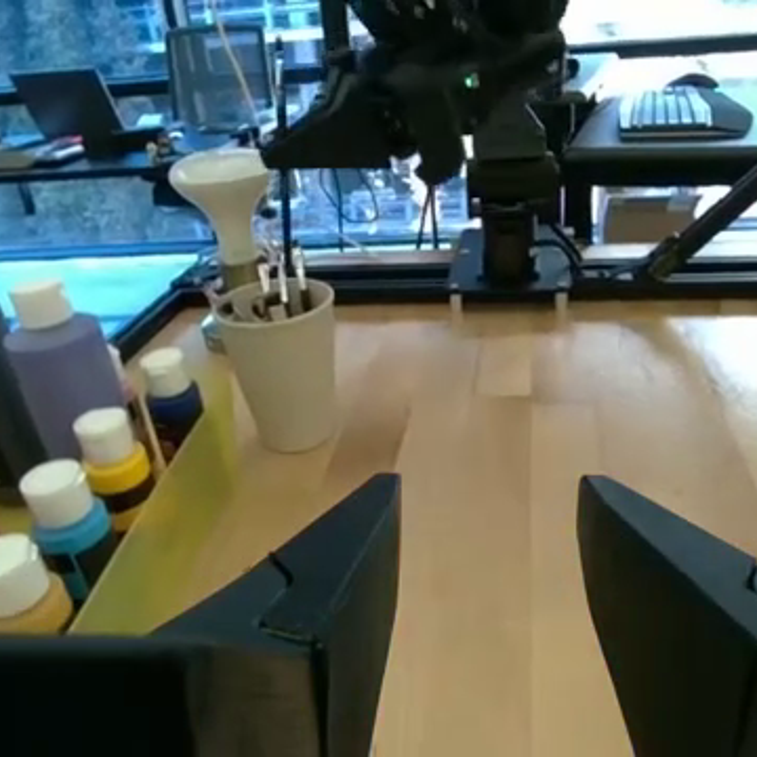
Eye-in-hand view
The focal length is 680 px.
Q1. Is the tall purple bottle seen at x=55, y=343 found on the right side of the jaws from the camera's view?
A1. no

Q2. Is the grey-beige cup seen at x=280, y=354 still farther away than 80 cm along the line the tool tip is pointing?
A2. no

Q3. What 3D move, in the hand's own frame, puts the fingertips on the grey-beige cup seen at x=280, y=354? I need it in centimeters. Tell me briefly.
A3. Shift 10.7 cm left, 7.9 cm down and 33.4 cm forward.

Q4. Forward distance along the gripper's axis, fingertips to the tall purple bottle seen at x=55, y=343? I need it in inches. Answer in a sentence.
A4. The axial distance from the jaws to the tall purple bottle seen at x=55, y=343 is 10.0 in.

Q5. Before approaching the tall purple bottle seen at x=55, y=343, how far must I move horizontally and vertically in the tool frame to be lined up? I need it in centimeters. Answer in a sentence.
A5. It's 21.0 cm left and 4.8 cm down in the gripper's frame.

